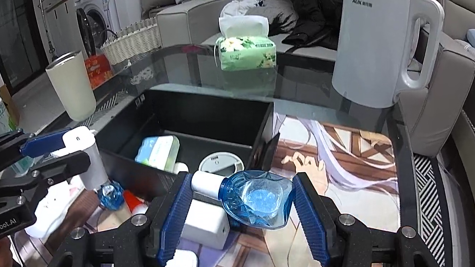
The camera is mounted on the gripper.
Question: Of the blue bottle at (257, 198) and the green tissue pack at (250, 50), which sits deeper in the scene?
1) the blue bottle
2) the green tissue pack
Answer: 2

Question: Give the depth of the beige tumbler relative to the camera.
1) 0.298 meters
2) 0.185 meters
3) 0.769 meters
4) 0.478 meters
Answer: 1

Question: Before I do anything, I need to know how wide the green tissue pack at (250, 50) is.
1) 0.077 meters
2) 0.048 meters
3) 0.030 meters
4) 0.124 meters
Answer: 4

